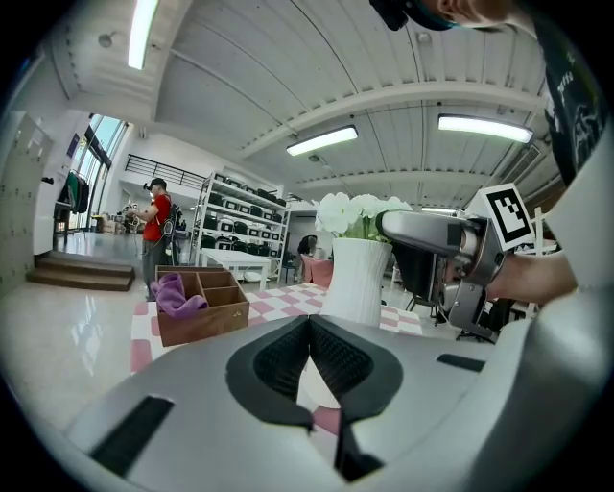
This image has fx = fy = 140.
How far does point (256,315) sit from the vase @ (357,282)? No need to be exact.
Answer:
0.3 metres.
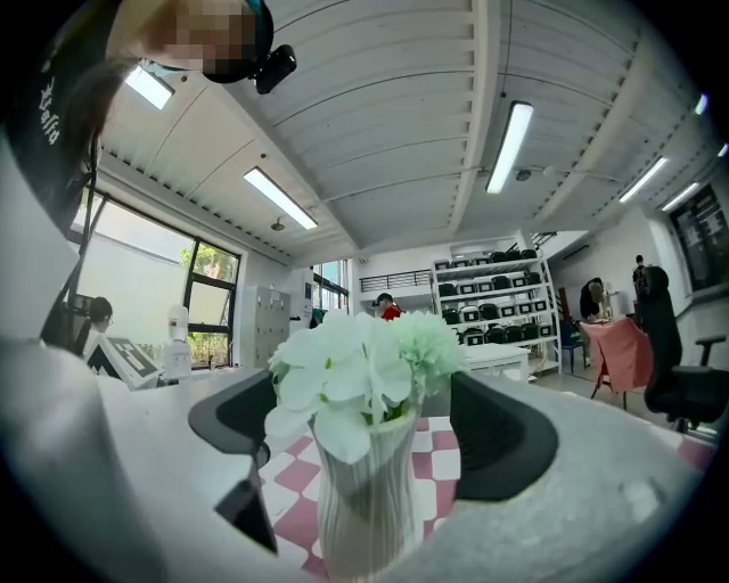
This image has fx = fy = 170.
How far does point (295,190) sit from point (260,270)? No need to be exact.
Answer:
2.0 metres.
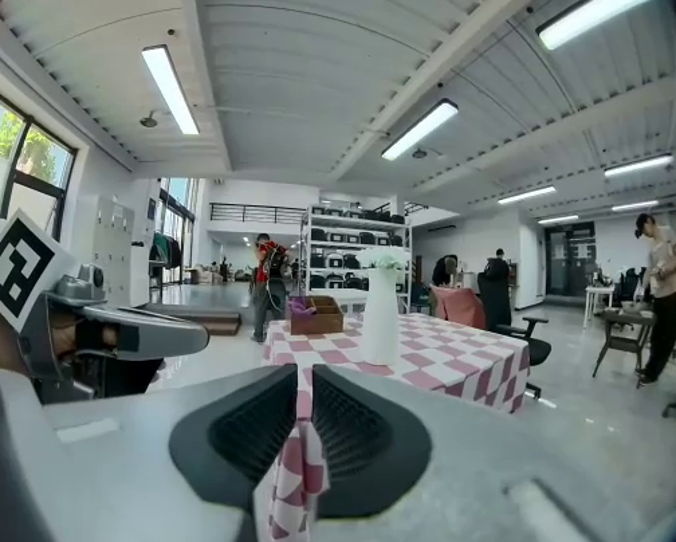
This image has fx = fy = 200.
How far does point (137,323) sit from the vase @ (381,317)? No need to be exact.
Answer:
0.5 metres.
